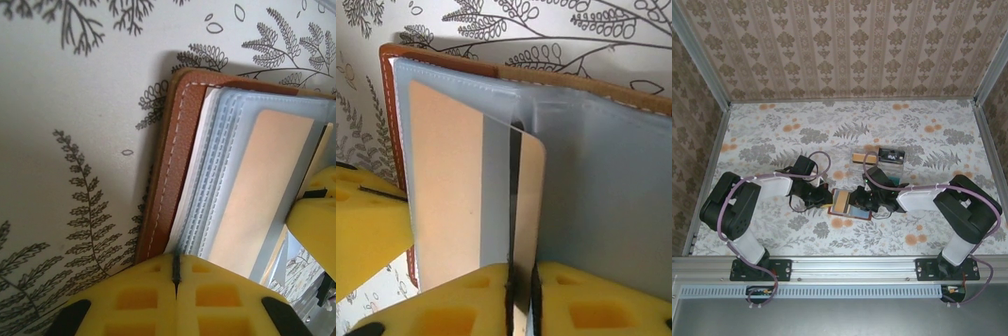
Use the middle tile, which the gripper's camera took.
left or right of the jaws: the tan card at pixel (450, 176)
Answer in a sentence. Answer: The side of the gripper that the tan card at pixel (450, 176) is on is the left.
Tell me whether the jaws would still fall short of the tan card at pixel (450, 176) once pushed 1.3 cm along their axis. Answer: yes
